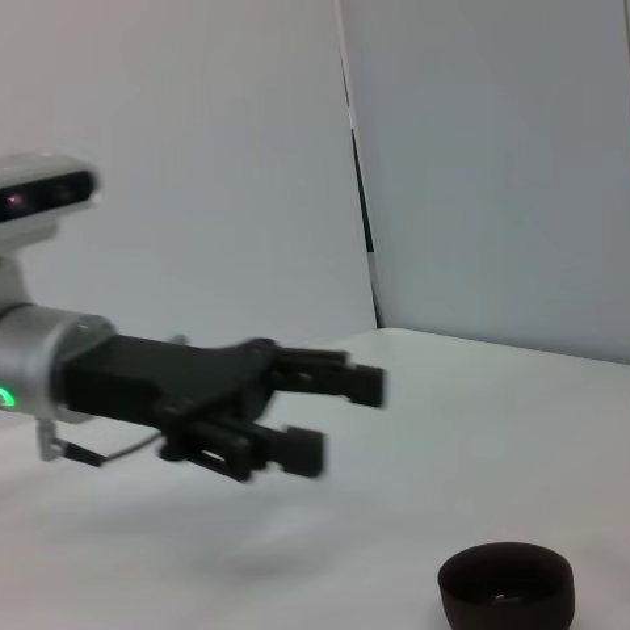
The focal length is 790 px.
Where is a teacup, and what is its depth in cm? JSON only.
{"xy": [505, 587], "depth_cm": 33.3}
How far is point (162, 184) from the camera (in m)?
0.869
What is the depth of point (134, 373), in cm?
38.1
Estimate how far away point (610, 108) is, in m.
0.635
